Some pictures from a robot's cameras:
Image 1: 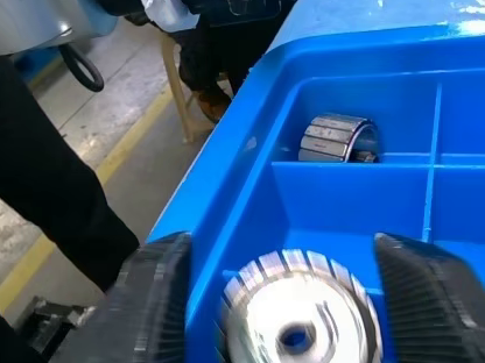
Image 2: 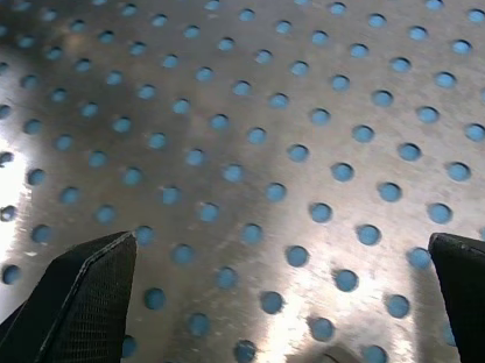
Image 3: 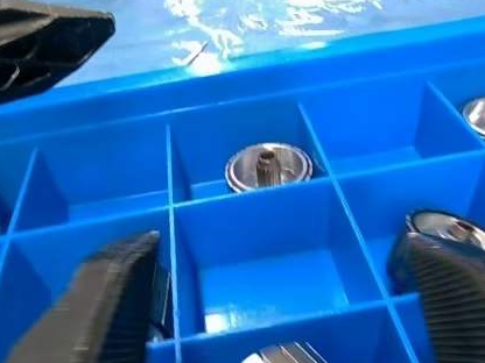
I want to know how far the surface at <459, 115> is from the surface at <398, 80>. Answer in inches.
1.1 inches.

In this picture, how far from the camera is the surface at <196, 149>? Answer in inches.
7.3 inches.

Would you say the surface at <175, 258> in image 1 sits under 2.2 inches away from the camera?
No.

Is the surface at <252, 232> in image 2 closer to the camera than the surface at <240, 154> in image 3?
Yes.

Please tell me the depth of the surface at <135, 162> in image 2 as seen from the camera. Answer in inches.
5.8 inches.

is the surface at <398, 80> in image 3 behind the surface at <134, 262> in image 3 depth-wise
Yes.

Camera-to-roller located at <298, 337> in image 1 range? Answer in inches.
3.9 inches.

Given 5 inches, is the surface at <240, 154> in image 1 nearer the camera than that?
No.

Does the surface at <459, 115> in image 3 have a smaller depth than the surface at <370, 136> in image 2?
No.

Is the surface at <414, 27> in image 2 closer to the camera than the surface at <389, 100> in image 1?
Yes.

